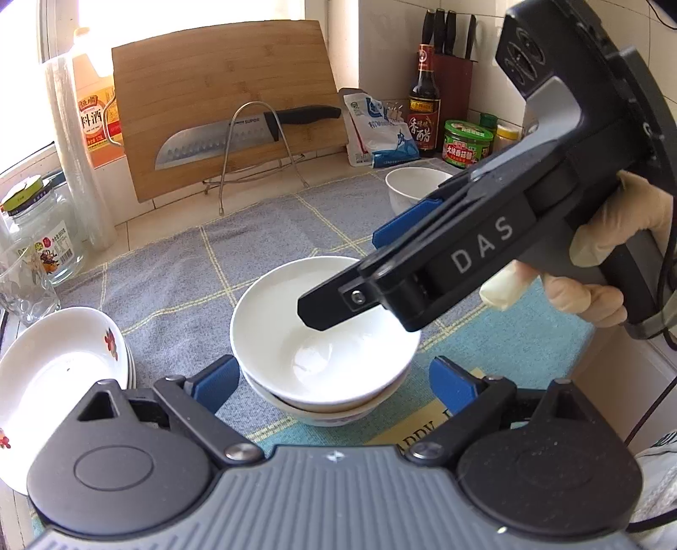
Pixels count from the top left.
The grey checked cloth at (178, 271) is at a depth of 329 mm.
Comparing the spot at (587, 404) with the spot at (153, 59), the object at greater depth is the spot at (153, 59).
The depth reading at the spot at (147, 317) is 276 mm.
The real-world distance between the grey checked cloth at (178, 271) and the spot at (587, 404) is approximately 370 mm.
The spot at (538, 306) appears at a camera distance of 287 mm.
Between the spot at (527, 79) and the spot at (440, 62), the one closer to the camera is the spot at (527, 79).
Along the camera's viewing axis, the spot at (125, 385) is 173 mm out.
